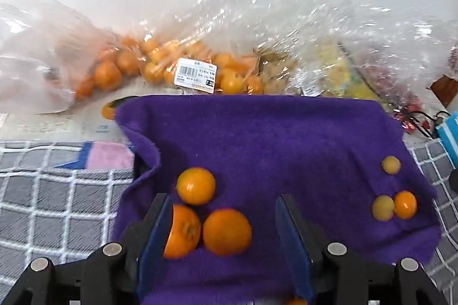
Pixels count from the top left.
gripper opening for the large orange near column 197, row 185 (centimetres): 3.5
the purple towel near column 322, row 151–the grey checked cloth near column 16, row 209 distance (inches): 14.0
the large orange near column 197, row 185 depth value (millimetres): 221
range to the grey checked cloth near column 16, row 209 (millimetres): 190
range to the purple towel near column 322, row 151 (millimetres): 299
